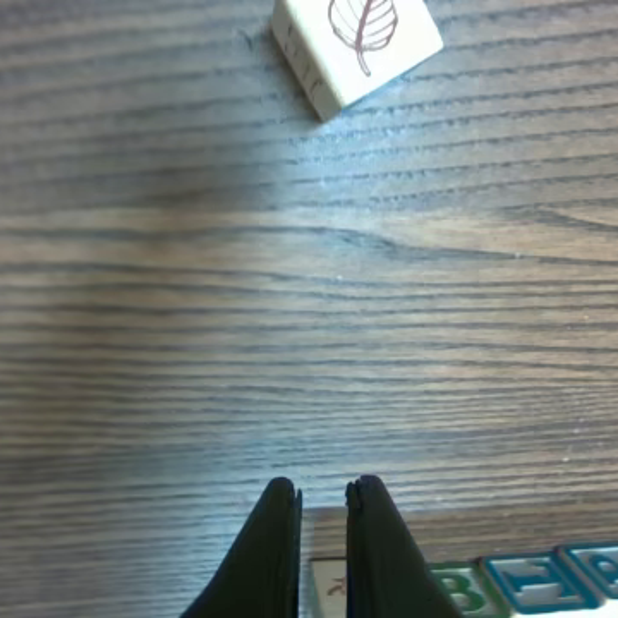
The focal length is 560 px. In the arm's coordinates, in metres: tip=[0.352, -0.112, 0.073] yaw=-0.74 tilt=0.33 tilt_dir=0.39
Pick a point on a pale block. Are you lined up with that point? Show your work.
Pale block: pixel (327, 569)
Where the gripper would land: (276, 376)
Offset right in the picture ≈ 0.016 m
Offset up in the picture ≈ -0.068 m
Picture right, in the arm's axes = (cos(yaw), sin(yaw)) = (cos(-0.74), sin(-0.74)) = (0.738, -0.674)
Picture up, in the arm's axes = (-sin(yaw), cos(yaw)) = (0.674, 0.738)
Move = offset right * picture right + offset up * picture up = 0.016 * (0.738, -0.674) + (-0.068) * (0.674, 0.738) = (-0.034, -0.061) m
Target = tip + move = (0.352, -0.112) + (-0.034, -0.061) = (0.318, -0.173) m
Distance to move = sqrt((-0.034)^2 + (-0.061)^2) = 0.070 m
Lined up (within 0.02 m)? 0.070 >= 0.02, so no
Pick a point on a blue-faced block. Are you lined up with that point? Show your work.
Blue-faced block: pixel (541, 589)
Where the gripper would land: (276, 376)
Offset right in the picture ≈ 0.085 m
Offset up in the picture ≈ -0.071 m
Picture right, in the arm's axes = (cos(yaw), sin(yaw)) = (cos(-0.74), sin(-0.74)) = (0.738, -0.674)
Picture up, in the arm's axes = (-sin(yaw), cos(yaw)) = (0.674, 0.738)
Move = offset right * picture right + offset up * picture up = 0.085 * (0.738, -0.674) + (-0.071) * (0.674, 0.738) = (0.015, -0.110) m
Target = tip + move = (0.352, -0.112) + (0.015, -0.110) = (0.367, -0.222) m
Distance to move = sqrt(0.015^2 + (-0.110)^2) = 0.111 m
Lined up (within 0.02 m)? 0.111 >= 0.02, so no
